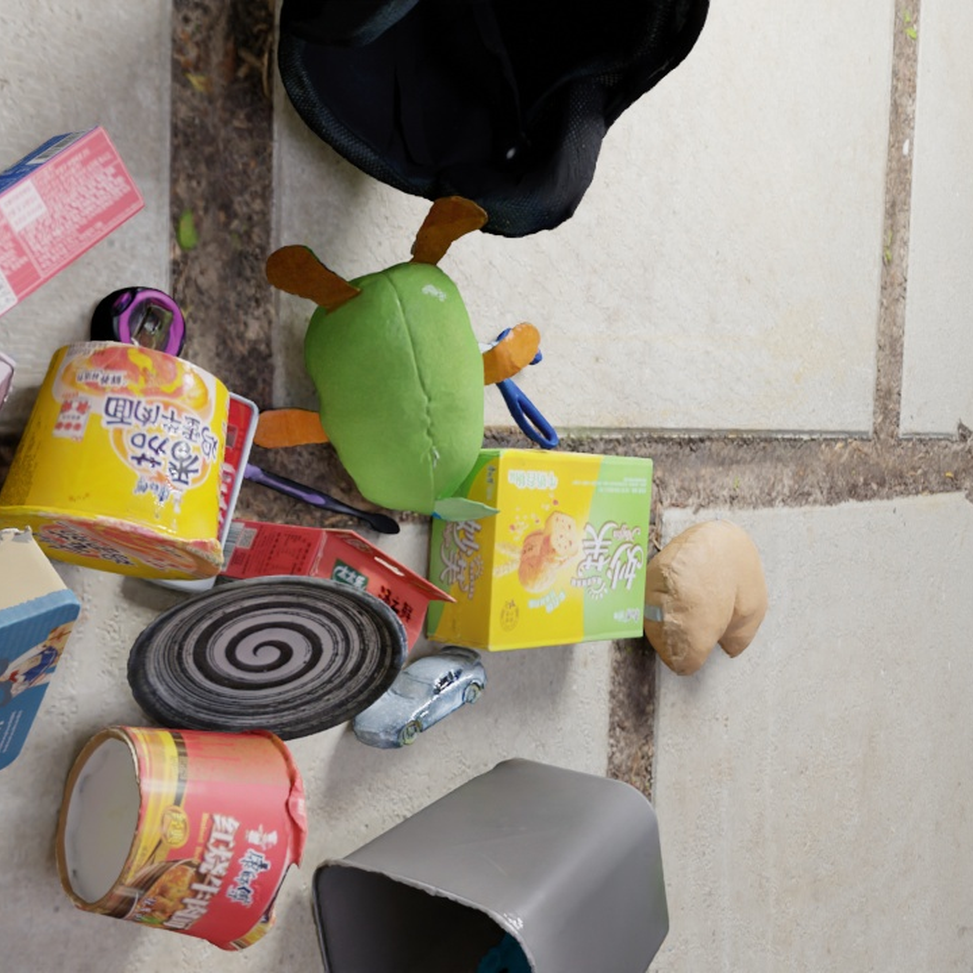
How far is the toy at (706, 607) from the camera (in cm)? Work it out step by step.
Edge pixels: (693, 525), (693, 674)
Physical span ≈ 14.6 cm
Span in pixels = 674 - 525 = 149 px
Focal length ≈ 1240 px
Depth = focal length · physical span / span in pixels = 1240 · 14.6 / 149 = 121.5 cm
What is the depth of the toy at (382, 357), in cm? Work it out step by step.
Edge pixels: (441, 197), (441, 519)
Physical span ≈ 22.7 cm
Span in pixels = 519 - 197 = 322 px
Depth = focal length · physical span / span in pixels = 1240 · 22.7 / 322 = 87.4 cm
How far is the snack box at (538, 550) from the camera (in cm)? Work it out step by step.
Edge pixels: (429, 549), (649, 549)
Physical span ≈ 18.2 cm
Span in pixels = 649 - 429 = 220 px
Depth = focal length · physical span / span in pixels = 1240 · 18.2 / 220 = 102.6 cm
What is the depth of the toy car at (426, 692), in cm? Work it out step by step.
Edge pixels: (356, 737), (480, 656)
Physical span ≈ 11.4 cm
Span in pixels = √((480 - 356)² + (737 - 656)²) = 148 px
Depth = focal length · physical span / span in pixels = 1240 · 11.4 / 148 = 95.5 cm
